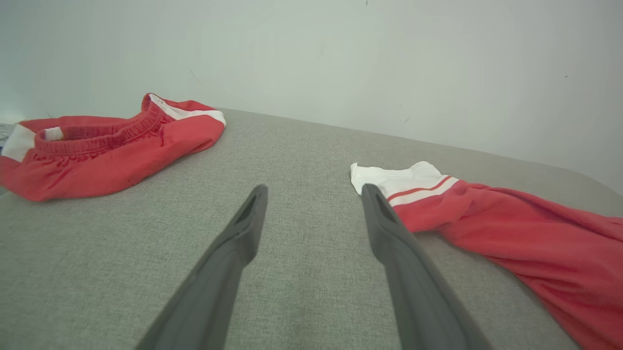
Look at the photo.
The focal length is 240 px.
Tell me which of point (487, 106) and point (274, 168) sits nearer to the lens. point (274, 168)
I'm checking: the table @ (302, 160) further than 100mm from the camera? yes
what is distance between point (487, 106) and the table @ (302, 160) roughly 603mm
Tell me the distance from the viewpoint to point (335, 13). roughly 536mm
Work out how far point (265, 165) is from the camera's viewpoint. roughly 307mm
